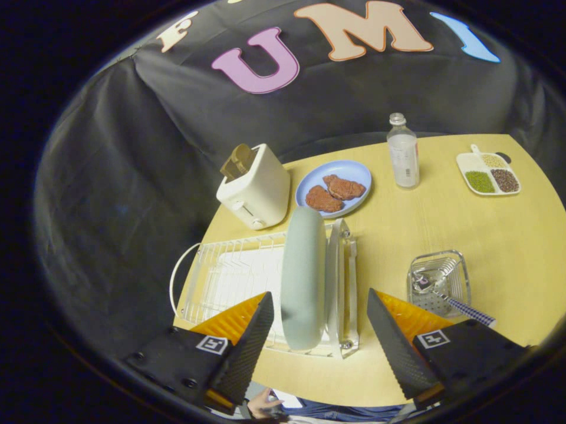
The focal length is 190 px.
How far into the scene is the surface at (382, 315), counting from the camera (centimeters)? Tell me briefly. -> The camera depth at the surface at (382, 315) is 9.2 centimetres.
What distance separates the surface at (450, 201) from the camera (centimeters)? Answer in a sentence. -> The z-distance from the camera to the surface at (450, 201) is 29.1 centimetres.
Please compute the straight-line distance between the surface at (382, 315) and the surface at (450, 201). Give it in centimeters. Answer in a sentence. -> The actual distance between the surface at (382, 315) and the surface at (450, 201) is close to 36.3 centimetres.
